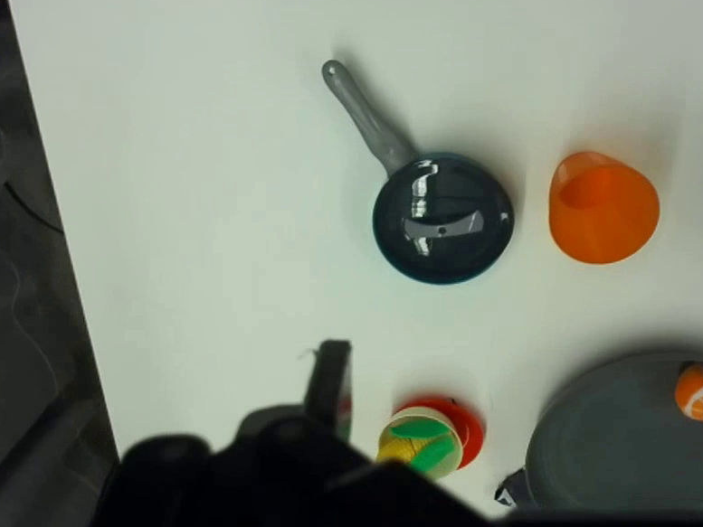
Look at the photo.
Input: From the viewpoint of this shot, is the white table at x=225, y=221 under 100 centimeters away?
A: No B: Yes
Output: B: Yes
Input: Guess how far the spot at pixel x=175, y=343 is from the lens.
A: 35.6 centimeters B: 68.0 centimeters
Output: B: 68.0 centimeters
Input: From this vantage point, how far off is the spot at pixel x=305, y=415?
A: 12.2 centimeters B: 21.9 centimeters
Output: A: 12.2 centimeters
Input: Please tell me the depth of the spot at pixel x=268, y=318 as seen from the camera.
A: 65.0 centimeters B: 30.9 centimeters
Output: A: 65.0 centimeters
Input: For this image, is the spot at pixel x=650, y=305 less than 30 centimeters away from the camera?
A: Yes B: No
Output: B: No
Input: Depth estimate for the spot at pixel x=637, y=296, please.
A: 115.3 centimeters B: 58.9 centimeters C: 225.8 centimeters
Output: B: 58.9 centimeters
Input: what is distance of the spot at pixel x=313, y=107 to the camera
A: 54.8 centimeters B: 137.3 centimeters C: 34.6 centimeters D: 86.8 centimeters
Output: A: 54.8 centimeters
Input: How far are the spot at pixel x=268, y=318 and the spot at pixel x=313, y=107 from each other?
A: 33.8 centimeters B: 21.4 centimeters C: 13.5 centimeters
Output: B: 21.4 centimeters
